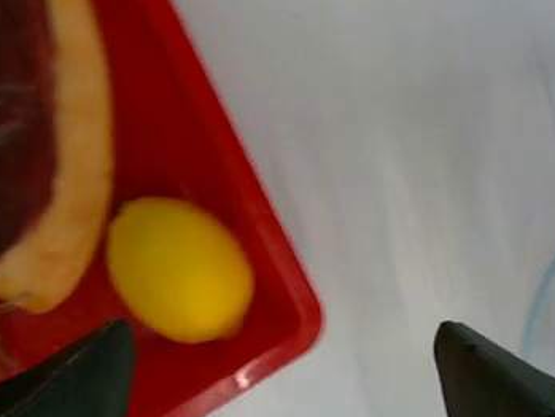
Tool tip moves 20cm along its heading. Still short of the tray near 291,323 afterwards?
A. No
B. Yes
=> A
